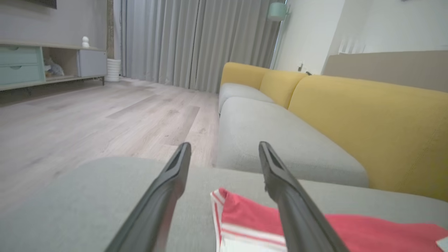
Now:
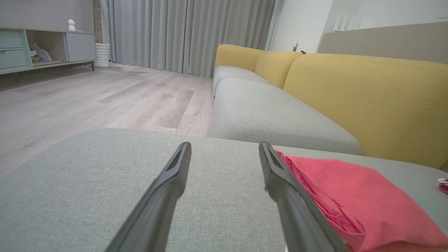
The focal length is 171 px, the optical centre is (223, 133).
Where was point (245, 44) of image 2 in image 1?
[251, 62]
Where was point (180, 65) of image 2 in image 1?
[187, 80]
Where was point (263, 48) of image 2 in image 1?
[268, 66]
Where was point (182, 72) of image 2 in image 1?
[189, 87]
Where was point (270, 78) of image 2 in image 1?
[275, 97]
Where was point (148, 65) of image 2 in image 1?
[156, 81]
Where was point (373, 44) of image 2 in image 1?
[378, 68]
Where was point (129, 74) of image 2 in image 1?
[138, 89]
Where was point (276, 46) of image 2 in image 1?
[281, 65]
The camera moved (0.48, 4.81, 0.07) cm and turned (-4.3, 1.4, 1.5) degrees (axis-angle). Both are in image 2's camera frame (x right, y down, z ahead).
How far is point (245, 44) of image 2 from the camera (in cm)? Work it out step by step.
In image 1: (251, 62)
Lens distortion: small
Corrected for the turn = (251, 62) rotated by (4.3, -1.4, -1.5) degrees = (246, 46)
Parallax in y = 46 - 44 = 2 px, too small to triangulate
Depth ≈ 328.0 cm
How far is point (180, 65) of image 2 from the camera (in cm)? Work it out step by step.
In image 1: (187, 80)
Lens distortion: small
Corrected for the turn = (187, 80) rotated by (4.3, -1.4, -1.5) degrees = (180, 66)
Parallax in y = 66 - 65 = 1 px, too small to triangulate
Depth ≈ 337.5 cm
